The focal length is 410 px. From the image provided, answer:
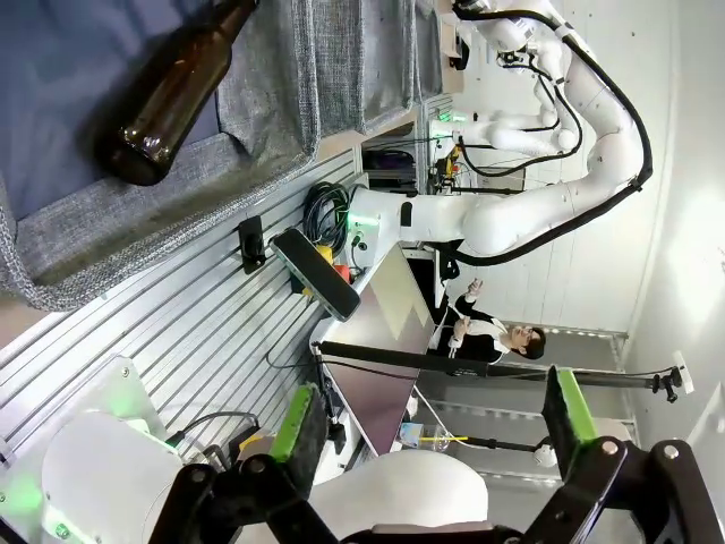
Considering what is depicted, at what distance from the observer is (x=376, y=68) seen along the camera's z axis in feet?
1.96

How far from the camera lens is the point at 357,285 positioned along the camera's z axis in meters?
1.01

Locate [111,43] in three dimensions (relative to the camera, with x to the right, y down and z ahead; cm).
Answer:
(-16.5, -15.4, 20.3)

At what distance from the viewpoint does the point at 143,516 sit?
288 millimetres

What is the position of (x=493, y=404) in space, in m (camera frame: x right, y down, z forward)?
(1.058, 1.017, 3.108)

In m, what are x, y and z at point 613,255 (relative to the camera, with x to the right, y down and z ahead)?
(2.186, -0.197, 3.121)

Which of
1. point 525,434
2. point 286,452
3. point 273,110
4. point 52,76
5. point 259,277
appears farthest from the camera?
point 525,434

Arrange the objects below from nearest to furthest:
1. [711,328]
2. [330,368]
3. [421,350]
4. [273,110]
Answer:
[273,110] < [330,368] < [421,350] < [711,328]

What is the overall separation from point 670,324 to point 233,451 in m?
3.19

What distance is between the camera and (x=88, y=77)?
195mm

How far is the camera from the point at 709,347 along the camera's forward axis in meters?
1.93

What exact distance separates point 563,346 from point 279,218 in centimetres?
344.5

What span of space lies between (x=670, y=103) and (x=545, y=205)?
2.89 m

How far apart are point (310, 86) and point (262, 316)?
0.45 meters

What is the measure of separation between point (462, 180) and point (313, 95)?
2128mm

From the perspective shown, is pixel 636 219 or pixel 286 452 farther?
pixel 636 219

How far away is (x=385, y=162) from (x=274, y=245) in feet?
5.43

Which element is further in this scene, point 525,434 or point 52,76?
point 525,434

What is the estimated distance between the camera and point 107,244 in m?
0.23

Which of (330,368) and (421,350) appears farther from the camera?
(421,350)

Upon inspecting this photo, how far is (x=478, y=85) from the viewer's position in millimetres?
2816

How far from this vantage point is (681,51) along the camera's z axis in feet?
7.02

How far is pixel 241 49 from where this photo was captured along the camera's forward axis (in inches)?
12.48
